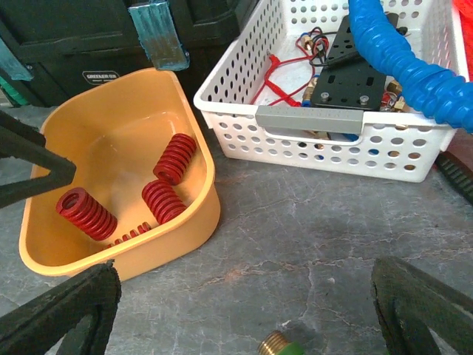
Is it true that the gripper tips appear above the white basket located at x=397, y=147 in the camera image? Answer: No.
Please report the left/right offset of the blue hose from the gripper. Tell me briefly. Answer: 11.5 centimetres to the right, approximately.
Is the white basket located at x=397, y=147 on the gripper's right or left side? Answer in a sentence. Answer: It's right for the white basket.
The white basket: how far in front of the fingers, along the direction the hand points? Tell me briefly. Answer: Roughly 13.7 centimetres.
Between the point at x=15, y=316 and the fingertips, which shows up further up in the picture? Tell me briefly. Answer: The fingertips are further up in the picture.
